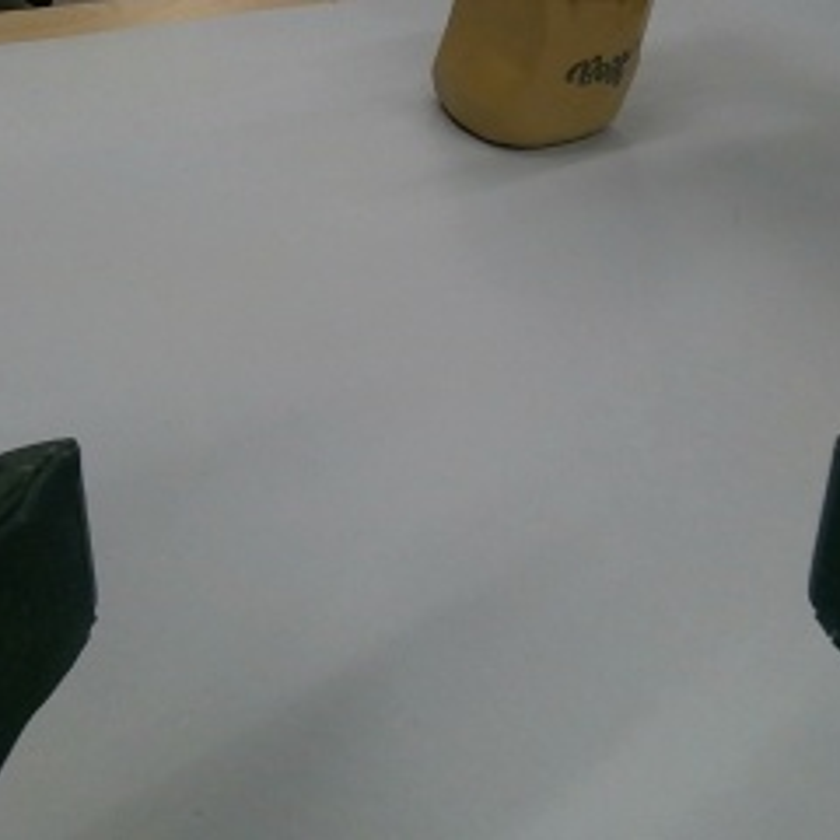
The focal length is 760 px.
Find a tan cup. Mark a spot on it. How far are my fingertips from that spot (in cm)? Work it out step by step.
Where the fingertips would meet: pixel (436, 470), depth ≈ 11.4 cm
Tan cup: pixel (537, 57), depth ≈ 28.7 cm
Forward = object depth - fingertip depth = 28.7 - 11.4 = 17.3 cm
Right of the fingertips ≈ 5.3 cm
Down from the fingertips ≈ -14.5 cm
Distance = √(forward² + right² + down²) = √(17.3² + 5.3² + (-14.5)²) = 23.2 cm
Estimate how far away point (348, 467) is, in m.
0.189
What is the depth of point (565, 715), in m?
0.150
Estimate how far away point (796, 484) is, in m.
0.200
